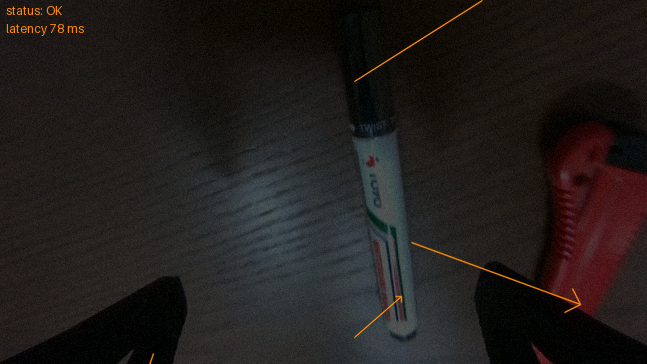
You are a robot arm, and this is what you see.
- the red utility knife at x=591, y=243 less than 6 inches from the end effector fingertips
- Yes
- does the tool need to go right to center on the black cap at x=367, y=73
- Yes
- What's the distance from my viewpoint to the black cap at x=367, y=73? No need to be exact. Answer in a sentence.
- It's about 4 inches away.
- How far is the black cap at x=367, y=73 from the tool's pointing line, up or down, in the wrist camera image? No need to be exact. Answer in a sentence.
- It's 2 inches up.
